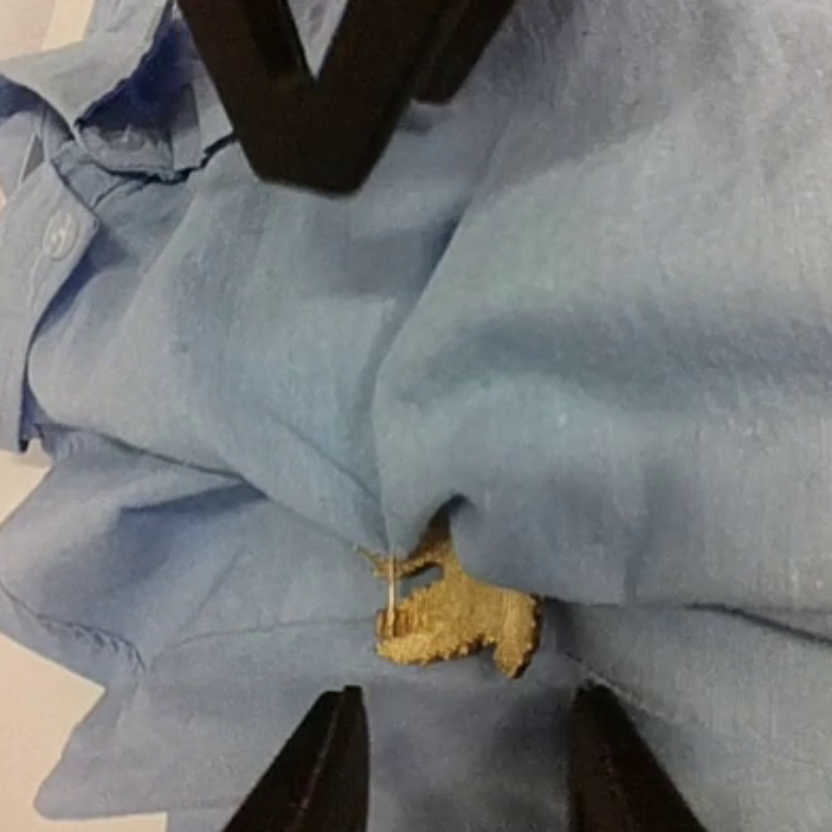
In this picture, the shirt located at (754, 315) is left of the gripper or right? right
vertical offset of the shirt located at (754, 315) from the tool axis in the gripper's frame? up by 6.0 cm
